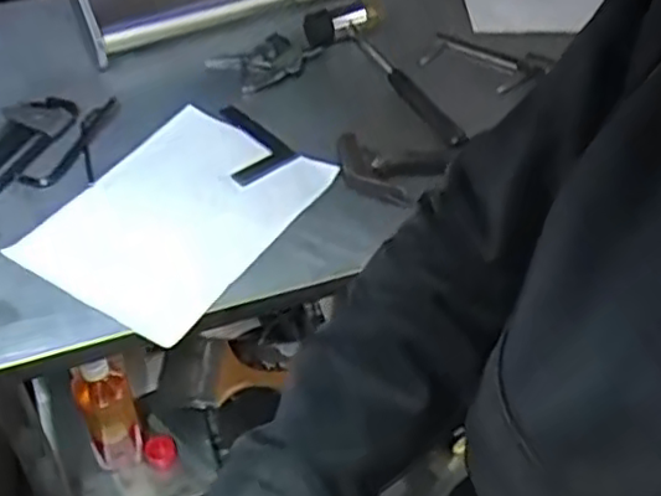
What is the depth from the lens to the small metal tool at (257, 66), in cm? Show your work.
Opposite edges: (205, 66), (323, 48)
True size across the line of sight ≈ 15.0 cm
Size in the image = √((323 - 205)² + (66 - 48)²) = 119 px
Focal length ≈ 760 px
Distance = focal length × true size / size in the image = 760 × 15.0 / 119 = 95.8 cm
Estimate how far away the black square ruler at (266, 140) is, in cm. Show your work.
Opposite edges: (221, 108), (285, 163)
True size across the line of sight ≈ 9.5 cm
Size in the image = √((285 - 221)² + (163 - 108)²) = 84 px
Distance = focal length × true size / size in the image = 760 × 9.5 / 84 = 86.0 cm
